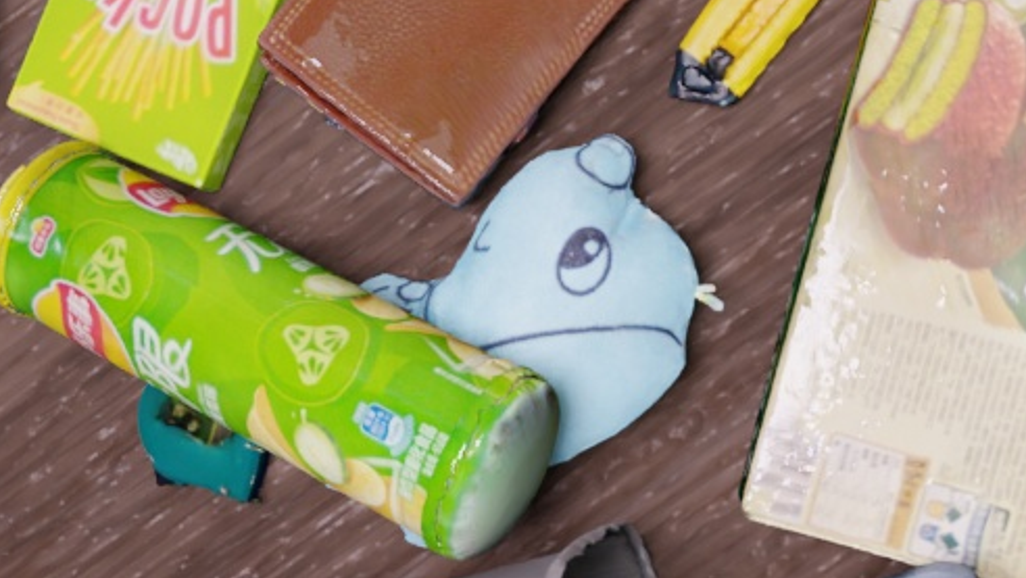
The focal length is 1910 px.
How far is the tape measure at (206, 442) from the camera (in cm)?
74.4
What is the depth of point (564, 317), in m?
0.695
